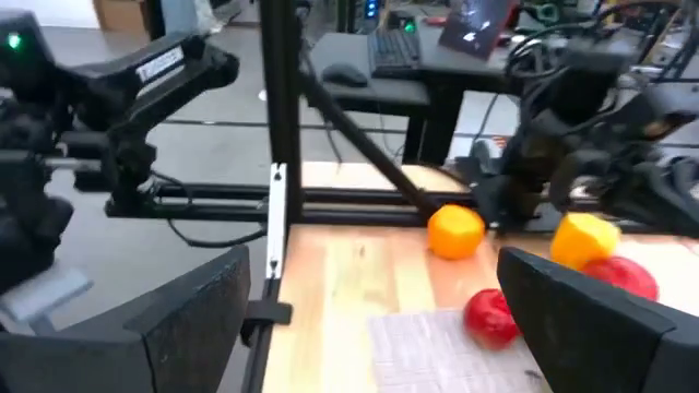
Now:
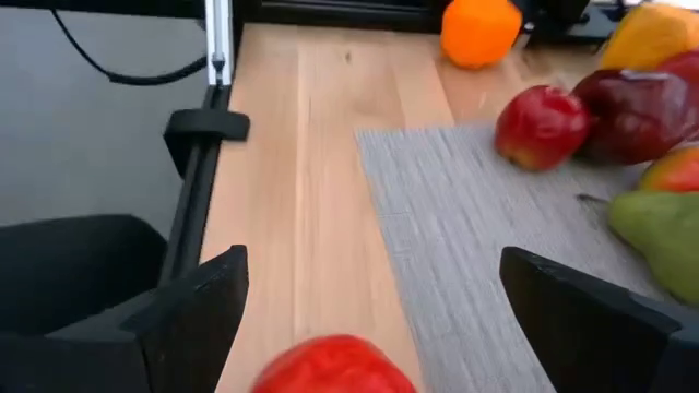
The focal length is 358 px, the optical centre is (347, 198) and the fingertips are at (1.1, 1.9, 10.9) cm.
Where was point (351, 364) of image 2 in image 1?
out of view
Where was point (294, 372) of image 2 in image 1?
out of view
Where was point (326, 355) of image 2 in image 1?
out of view
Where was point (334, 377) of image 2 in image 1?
out of view
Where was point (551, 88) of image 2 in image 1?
[496, 293]
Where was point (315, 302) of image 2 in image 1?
out of view
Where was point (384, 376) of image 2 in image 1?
out of view
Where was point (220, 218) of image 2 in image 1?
[270, 387]
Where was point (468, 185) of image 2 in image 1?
[442, 360]
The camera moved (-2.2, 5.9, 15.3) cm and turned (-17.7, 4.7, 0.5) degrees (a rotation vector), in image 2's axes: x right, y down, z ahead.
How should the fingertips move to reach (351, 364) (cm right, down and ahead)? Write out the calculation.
Match in image 1: out of view, so can't triangulate
Estimated depth ≈ 12.8 cm
Right of the camera = (x - centre x) · depth / focal length = (351 - 347) · 12.8 / 358 = 0.1 cm
Down from the camera = (y - centre y) · depth / focal length = (364 - 198) · 12.8 / 358 = 5.9 cm
From the fingertips = (right, down, depth) - fingertips = (0.1, 5.9, 12.8) - (1.1, 1.9, 10.9) = (-1.0, 4.0, 1.9) cm
If I closed now, would that point be between the fingertips? no
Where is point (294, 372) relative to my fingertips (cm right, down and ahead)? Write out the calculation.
Match in image 1: out of view, so can't triangulate
Estimated depth ≈ 12.7 cm
Right of the camera = (x - centre x) · depth / focal length = (294 - 347) · 12.7 / 358 = -1.9 cm
Down from the camera = (y - centre y) · depth / focal length = (372 - 198) · 12.7 / 358 = 6.2 cm
From the fingertips = (right, down, depth) - fingertips = (-1.9, 6.2, 12.7) - (1.1, 1.9, 10.9) = (-3.0, 4.3, 1.8) cm
If I closed now, would that point be between the fingertips? no
